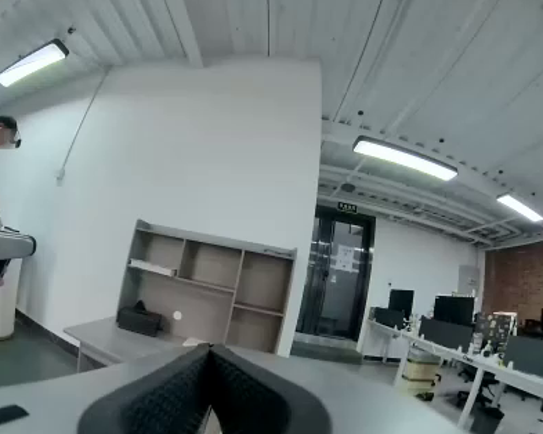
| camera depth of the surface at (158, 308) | 0.987 meters |
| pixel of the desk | (113, 340) |
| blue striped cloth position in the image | not in the image |
